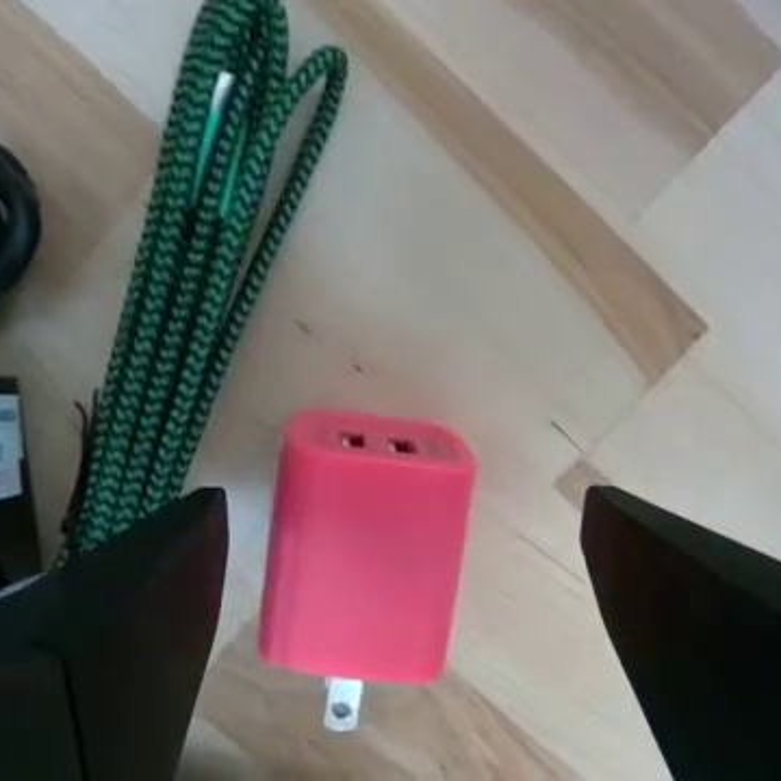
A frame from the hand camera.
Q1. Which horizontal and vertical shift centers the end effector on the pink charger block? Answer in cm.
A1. left by 0.8 centimeters / down by 0.5 centimeters

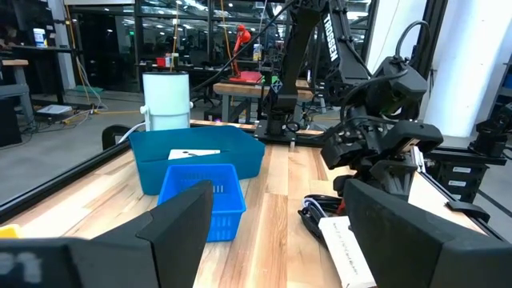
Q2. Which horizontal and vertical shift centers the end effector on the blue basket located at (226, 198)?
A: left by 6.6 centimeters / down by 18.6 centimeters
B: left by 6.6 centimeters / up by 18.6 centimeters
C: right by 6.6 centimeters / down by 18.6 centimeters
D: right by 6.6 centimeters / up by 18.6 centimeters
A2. A

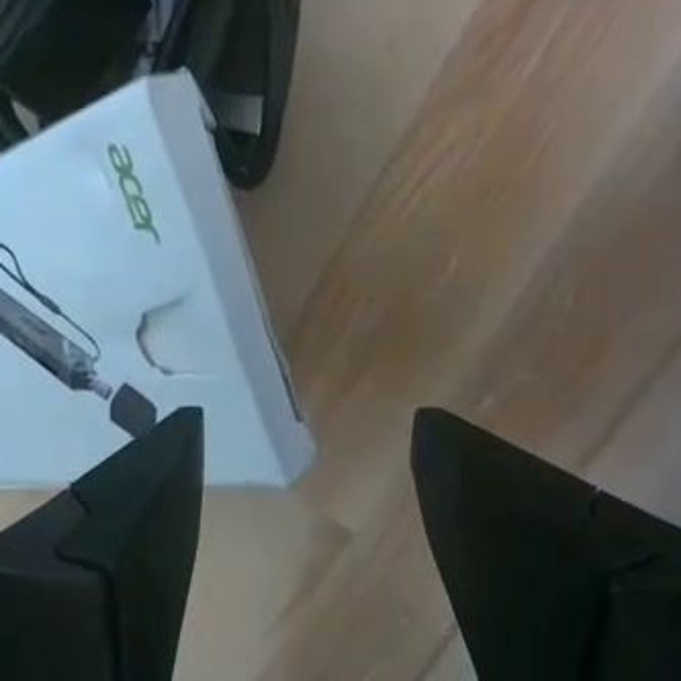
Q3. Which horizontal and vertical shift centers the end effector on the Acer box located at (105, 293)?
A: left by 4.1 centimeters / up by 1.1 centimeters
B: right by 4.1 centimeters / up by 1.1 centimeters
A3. A

